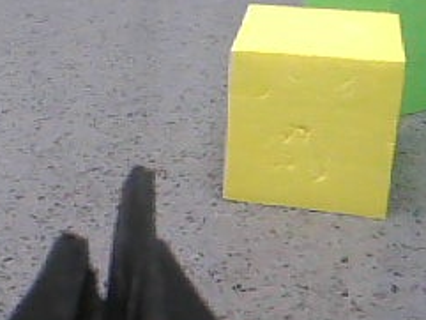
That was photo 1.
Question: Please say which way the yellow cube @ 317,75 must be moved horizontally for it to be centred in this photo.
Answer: left

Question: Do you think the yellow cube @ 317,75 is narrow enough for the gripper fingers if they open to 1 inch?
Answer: No.

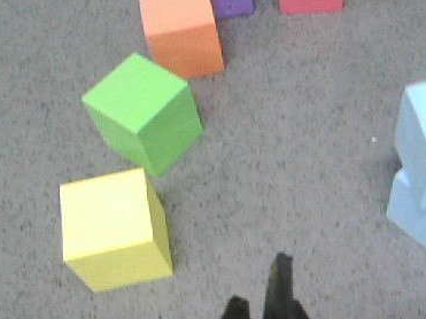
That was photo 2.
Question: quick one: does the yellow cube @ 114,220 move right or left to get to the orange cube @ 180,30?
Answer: right

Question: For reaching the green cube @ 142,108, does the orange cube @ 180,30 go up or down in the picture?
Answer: down

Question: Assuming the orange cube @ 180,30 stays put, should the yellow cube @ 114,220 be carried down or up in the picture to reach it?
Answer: up

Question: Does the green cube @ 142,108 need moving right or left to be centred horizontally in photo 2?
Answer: right

